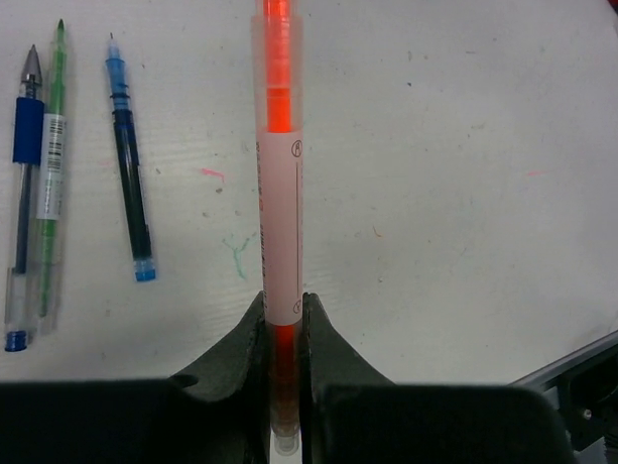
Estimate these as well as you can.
the dark blue pen at (128,182) z distance from camera:
194 mm
nearest pick (the orange pen at (278,192), the blue-grip pen at (25,141)):
The orange pen
3D dist the dark blue pen at (128,182) to the orange pen at (278,192):
140 mm
dist the green pen at (51,182) to the spot at (601,243):
460 mm
distance camera to the green pen at (51,182):
180 mm
relative depth the spot at (519,90) wrt the spot at (427,119):
45 mm
the spot at (588,436) to the blue-grip pen at (25,141) straight line:
483 mm
measured depth of the spot at (369,294):
264 mm
